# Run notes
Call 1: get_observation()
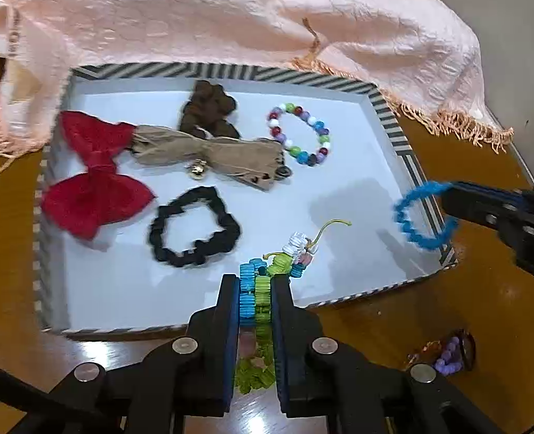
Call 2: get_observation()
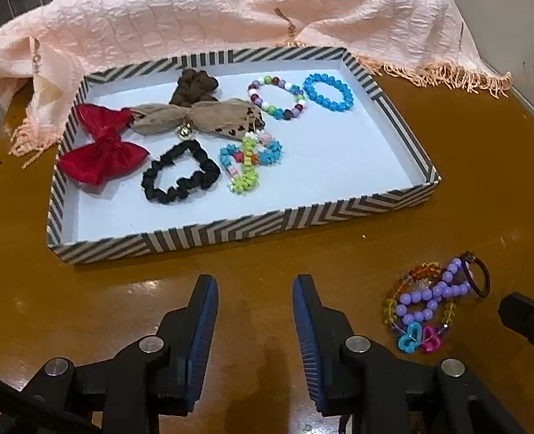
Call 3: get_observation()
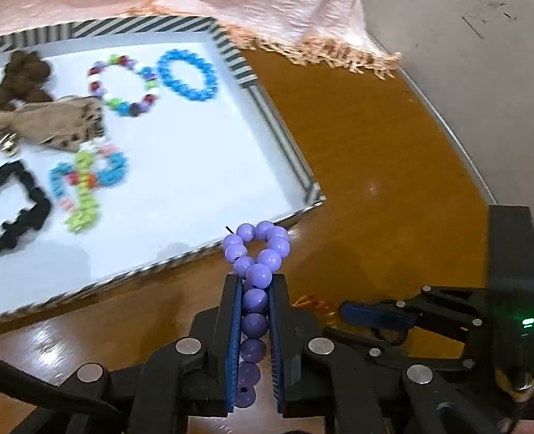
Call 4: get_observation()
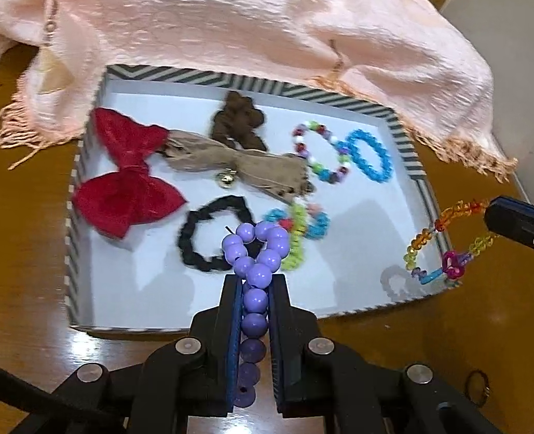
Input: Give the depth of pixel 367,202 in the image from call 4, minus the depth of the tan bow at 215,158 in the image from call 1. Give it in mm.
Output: 72 mm
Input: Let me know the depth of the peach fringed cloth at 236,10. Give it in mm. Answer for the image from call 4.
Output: roughly 272 mm
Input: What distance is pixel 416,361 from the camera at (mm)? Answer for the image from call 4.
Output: roughly 255 mm
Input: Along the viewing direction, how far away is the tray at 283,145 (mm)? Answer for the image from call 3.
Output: roughly 261 mm
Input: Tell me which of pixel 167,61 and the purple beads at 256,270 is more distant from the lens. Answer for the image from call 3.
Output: pixel 167,61
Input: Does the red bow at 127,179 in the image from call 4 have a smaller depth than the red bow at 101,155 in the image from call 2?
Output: yes
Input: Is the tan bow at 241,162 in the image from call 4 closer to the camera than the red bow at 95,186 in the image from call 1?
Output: no
